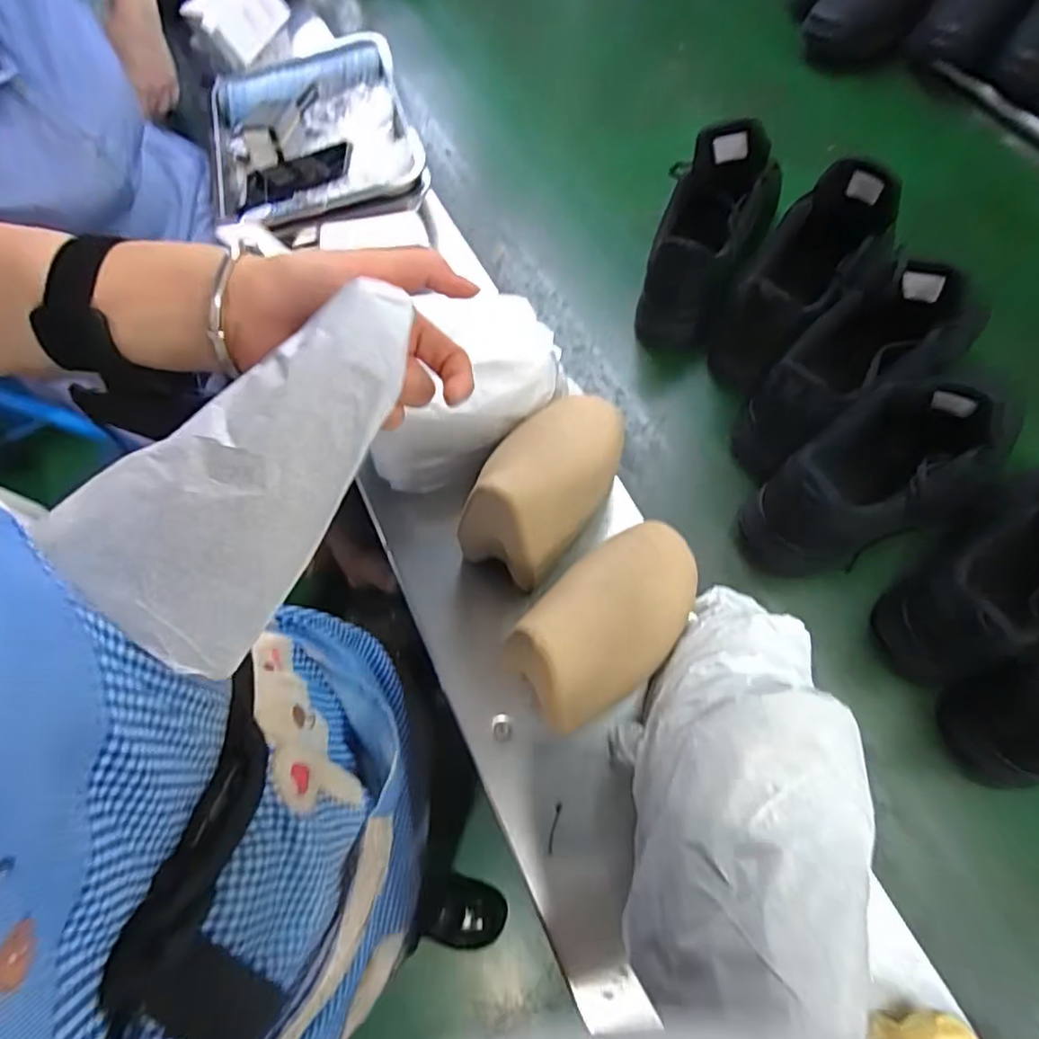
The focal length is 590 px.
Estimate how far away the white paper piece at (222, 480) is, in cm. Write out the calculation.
Edges: (57, 572), (410, 297)
Real size across the line of sight ≈ 16.9 cm
Apparent size = √((410 − 57)² + (572 − 297)²) = 447 px
Depth = focal length × real size ÷ apparent size = 590 × 16.9 ÷ 447 = 22.3 cm
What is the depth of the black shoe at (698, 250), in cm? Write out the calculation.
Edges: (743, 118), (679, 355)
Real size across the line of sight ≈ 26.0 cm
Apparent size = √((743 − 679)² + (355 − 118)²) = 245 px
Depth = focal length × real size ÷ apparent size = 590 × 26.0 ÷ 245 = 62.6 cm
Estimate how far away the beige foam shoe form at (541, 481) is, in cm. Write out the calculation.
Edges: (604, 399), (474, 563)
Real size across the line of sight ≈ 18.1 cm
Apparent size = √((604 − 474)² + (563 − 399)²) = 209 px
Depth = focal length × real size ÷ apparent size = 590 × 18.1 ÷ 209 = 51.1 cm
